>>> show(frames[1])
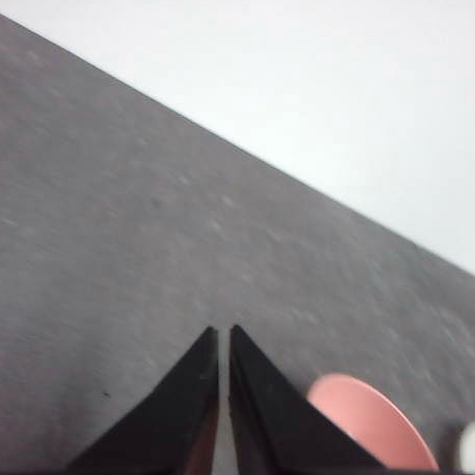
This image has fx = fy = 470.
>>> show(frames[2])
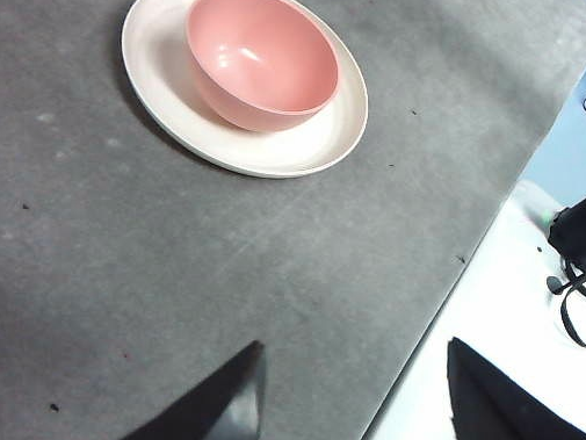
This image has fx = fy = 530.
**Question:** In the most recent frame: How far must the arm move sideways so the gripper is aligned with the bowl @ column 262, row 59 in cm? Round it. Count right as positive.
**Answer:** -8

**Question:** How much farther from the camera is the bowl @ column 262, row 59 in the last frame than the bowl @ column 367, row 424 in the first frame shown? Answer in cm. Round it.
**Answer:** 8

